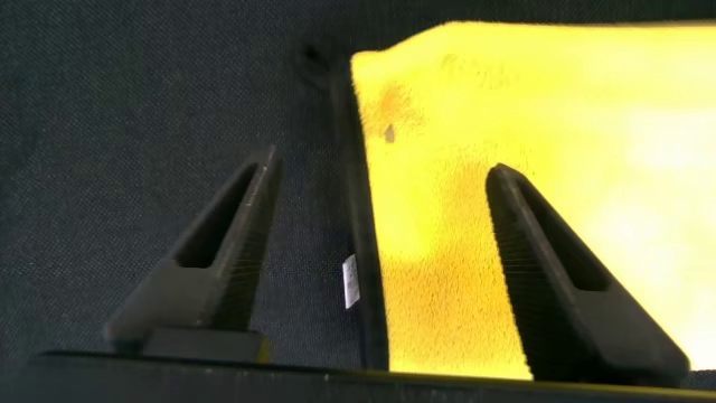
As far as I can tell, the spot at pixel column 479, row 224 is 158 millimetres from the camera.
The spot at pixel column 210, row 128 appears at a camera distance of 174 millimetres.
The spot at pixel column 432, row 127 is at a depth of 157 millimetres.
From the lens, the spot at pixel column 543, row 272 is about 90 millimetres away.
